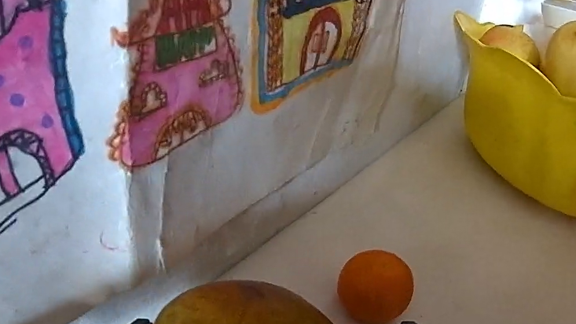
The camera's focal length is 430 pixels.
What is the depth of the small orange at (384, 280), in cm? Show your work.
Actual size ≈ 3.3 cm
Endpoints: (343, 308), (407, 265)
Size in the image = √((407 − 343)² + (308 − 265)²) = 77 px
Depth = focal length × actual size ÷ size in the image = 430 × 3.3 ÷ 77 = 18.4 cm
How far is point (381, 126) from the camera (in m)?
0.270
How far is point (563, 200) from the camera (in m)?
0.242
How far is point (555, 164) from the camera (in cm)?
22.8
